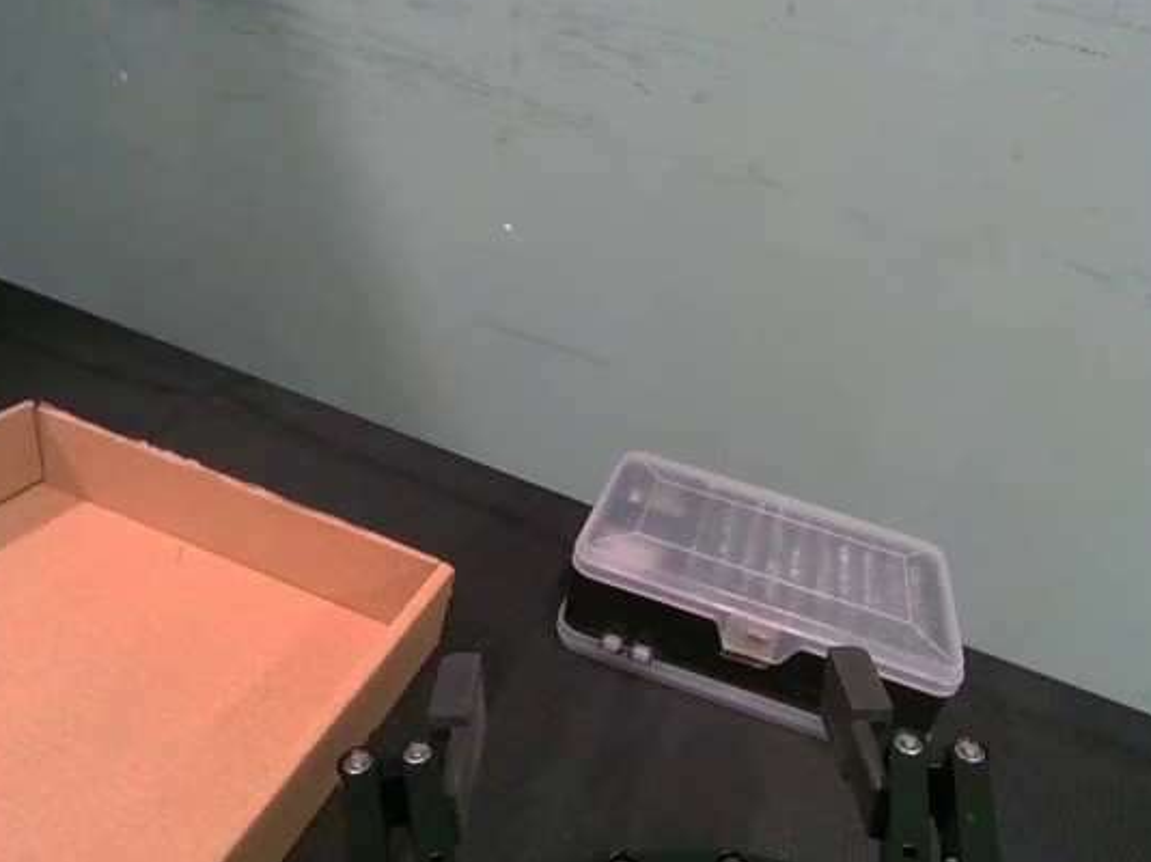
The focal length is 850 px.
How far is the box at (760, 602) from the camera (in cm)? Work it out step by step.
Actual size ≈ 15.4 cm
Edge pixels: (578, 543), (962, 667)
Size in pixels = √((962 - 578)² + (667 - 543)²) = 404 px
Depth = focal length · actual size / size in pixels = 850 · 15.4 / 404 = 32.4 cm
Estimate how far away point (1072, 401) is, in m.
0.595
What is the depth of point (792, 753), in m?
0.331
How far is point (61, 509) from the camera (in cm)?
35.9
